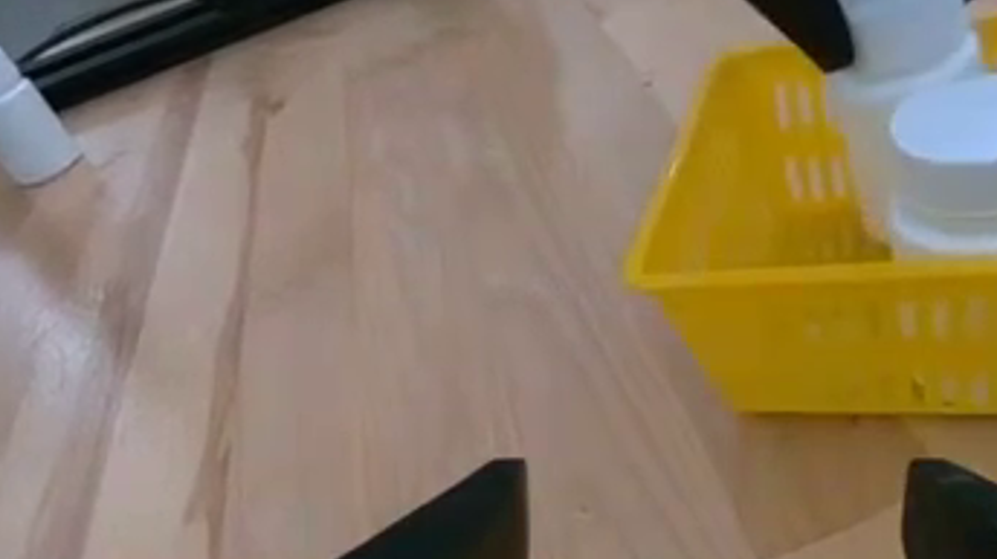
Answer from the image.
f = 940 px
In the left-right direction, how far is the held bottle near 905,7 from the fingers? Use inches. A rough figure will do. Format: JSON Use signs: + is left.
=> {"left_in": -2}
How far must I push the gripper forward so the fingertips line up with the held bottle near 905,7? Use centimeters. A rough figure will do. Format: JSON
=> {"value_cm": 14}
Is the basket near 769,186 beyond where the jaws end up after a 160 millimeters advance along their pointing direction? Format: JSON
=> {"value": true}
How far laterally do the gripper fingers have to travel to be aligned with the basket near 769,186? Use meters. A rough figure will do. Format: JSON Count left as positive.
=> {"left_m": -0.04}
